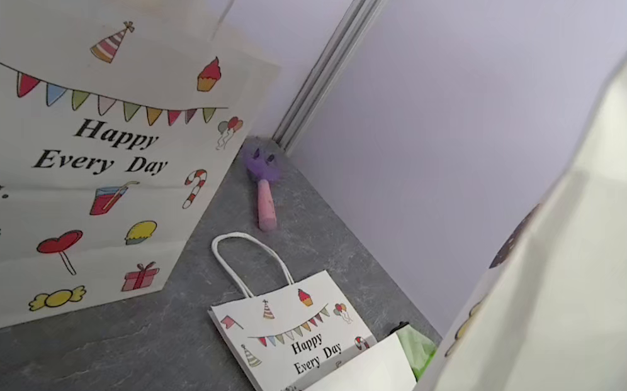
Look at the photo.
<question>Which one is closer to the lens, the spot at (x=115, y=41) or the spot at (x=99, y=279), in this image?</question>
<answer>spot at (x=115, y=41)</answer>
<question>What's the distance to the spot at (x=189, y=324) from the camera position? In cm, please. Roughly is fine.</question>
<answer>49</answer>
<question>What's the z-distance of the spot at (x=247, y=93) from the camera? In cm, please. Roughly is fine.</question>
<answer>38</answer>
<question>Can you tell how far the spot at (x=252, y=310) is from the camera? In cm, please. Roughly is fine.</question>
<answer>54</answer>
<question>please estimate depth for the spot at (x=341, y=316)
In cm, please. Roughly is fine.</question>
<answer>61</answer>
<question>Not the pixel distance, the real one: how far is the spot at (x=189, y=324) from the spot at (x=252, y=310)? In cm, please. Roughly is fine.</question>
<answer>8</answer>
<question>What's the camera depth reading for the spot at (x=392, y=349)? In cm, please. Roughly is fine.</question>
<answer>57</answer>
